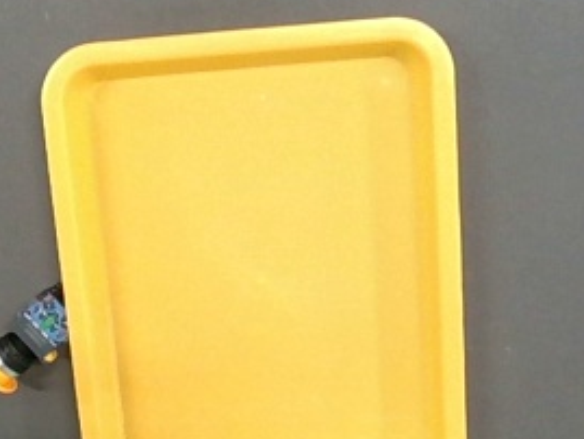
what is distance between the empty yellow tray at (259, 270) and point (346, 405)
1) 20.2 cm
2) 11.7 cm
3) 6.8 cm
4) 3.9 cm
2
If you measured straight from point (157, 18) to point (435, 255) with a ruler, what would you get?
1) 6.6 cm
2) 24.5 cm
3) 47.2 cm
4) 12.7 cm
2
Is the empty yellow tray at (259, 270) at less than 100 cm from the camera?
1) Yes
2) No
1
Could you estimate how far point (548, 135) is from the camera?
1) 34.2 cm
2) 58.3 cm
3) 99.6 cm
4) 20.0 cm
2
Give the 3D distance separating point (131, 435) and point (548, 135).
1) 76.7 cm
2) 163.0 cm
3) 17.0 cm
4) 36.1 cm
4
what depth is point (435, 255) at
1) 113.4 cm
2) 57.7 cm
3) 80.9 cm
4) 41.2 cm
2
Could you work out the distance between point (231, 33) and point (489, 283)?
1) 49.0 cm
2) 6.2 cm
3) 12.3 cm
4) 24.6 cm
4
